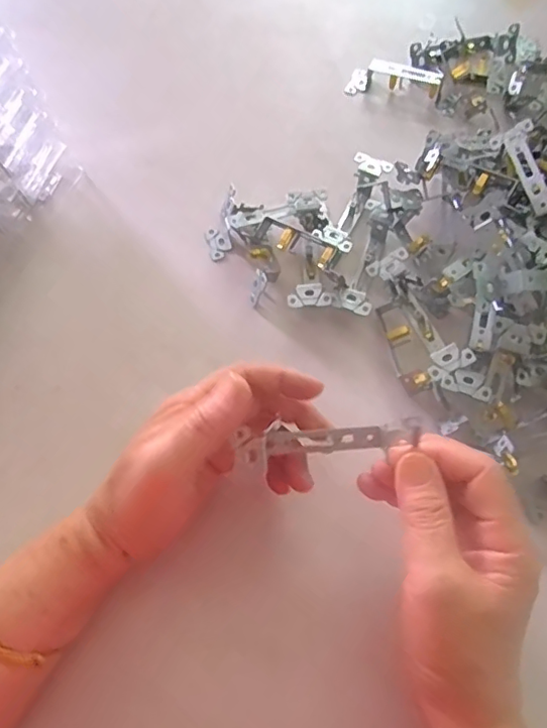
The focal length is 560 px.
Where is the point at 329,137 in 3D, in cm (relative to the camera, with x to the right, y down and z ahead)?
(5.3, -21.4, 53.0)

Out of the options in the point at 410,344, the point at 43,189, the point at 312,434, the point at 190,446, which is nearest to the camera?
the point at 190,446

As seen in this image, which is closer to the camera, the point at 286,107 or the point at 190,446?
the point at 190,446

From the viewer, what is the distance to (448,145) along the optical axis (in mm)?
432

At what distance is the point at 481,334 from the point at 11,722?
0.370 meters

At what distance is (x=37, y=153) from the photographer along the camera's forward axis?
475 millimetres

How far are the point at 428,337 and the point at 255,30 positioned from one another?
0.408 meters

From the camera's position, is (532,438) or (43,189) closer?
(532,438)

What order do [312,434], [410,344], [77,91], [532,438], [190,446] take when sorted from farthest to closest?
[77,91] > [410,344] > [532,438] > [312,434] > [190,446]

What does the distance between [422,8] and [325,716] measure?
66.0 cm

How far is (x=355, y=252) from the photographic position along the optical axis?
46.9 cm

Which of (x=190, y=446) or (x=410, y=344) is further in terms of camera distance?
(x=410, y=344)

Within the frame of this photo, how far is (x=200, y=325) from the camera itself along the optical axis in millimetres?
446

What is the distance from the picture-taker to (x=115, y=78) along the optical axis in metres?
0.563

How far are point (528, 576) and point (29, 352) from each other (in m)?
0.374

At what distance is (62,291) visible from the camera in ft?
1.514

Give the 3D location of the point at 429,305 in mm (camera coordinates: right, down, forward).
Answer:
(122, -46, 439)

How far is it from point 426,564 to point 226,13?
0.608m

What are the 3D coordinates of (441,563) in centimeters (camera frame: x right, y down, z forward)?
(7.9, 9.4, 26.4)

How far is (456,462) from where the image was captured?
0.946 ft

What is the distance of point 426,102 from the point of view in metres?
0.530

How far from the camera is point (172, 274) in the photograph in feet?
1.536

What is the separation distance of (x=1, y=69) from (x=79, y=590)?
36.7cm
